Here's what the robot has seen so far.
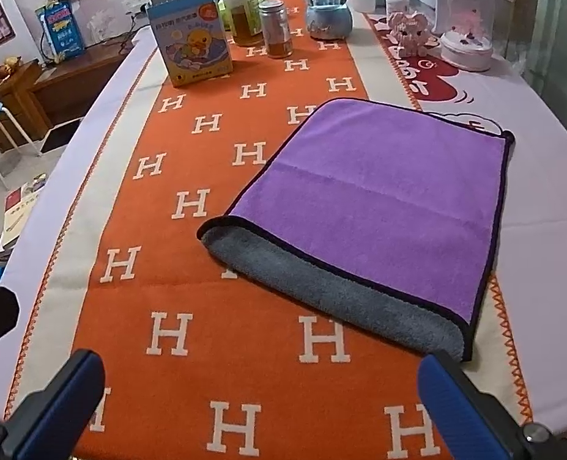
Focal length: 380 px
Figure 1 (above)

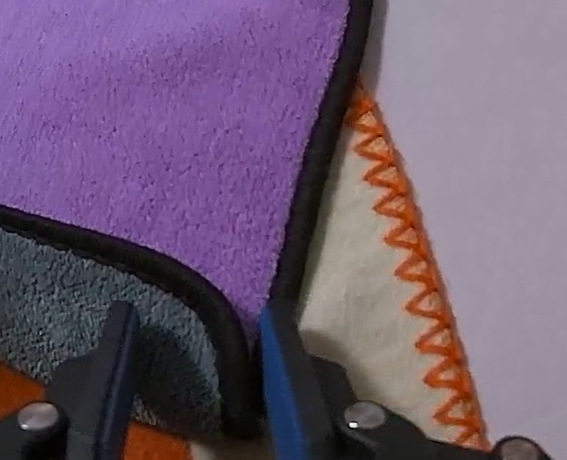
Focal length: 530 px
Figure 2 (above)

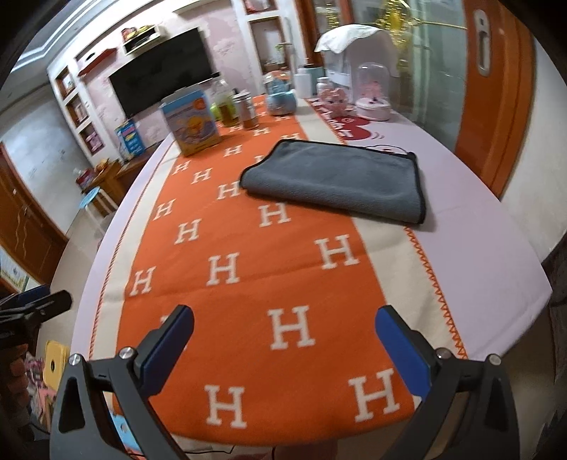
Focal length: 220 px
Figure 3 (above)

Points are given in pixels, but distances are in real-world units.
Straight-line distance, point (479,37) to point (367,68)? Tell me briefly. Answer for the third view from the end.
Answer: About 23.8 cm.
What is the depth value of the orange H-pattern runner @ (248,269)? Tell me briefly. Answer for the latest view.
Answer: Close to 27.4 cm.
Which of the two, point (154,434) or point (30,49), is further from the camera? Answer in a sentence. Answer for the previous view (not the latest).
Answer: Point (30,49) is the more distant one.
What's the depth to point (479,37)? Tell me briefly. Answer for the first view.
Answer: Looks like 57.1 cm.
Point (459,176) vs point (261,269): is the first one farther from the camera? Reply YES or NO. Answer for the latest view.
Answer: YES
